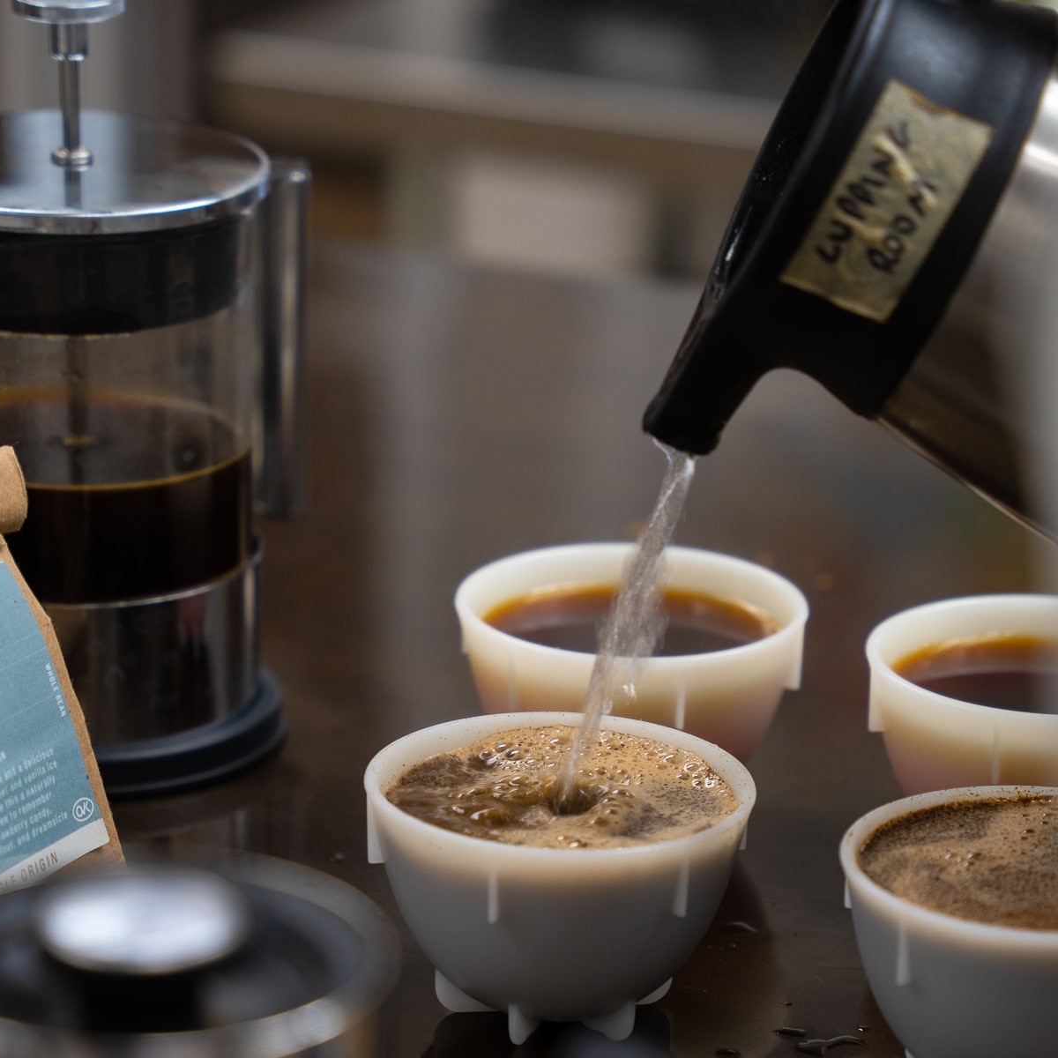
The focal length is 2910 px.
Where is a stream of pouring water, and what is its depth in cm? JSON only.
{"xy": [631, 617], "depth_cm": 80.9}
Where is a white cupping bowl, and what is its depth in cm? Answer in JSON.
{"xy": [549, 893], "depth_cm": 67.2}
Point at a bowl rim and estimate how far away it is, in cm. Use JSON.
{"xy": [575, 855], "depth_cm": 66.9}
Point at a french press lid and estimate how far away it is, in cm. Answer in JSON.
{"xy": [70, 220], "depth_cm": 77.1}
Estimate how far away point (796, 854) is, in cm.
80.3
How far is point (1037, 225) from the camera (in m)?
0.668
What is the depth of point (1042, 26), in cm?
67.2
